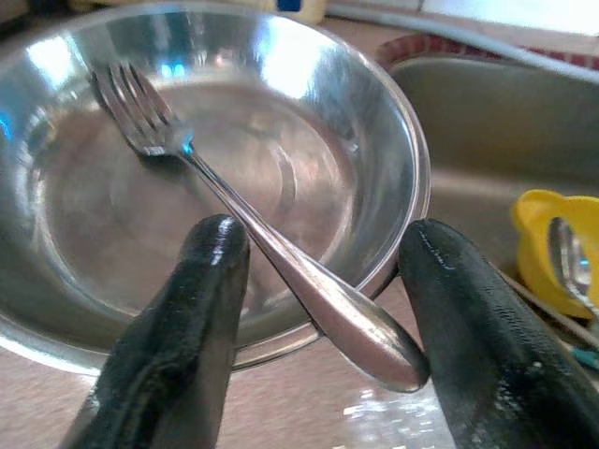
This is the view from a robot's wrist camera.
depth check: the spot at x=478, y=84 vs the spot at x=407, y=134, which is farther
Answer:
The spot at x=478, y=84.
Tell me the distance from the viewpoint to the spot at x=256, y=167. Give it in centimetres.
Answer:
18.2 centimetres.
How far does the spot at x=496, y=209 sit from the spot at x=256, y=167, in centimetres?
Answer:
34.1 centimetres.
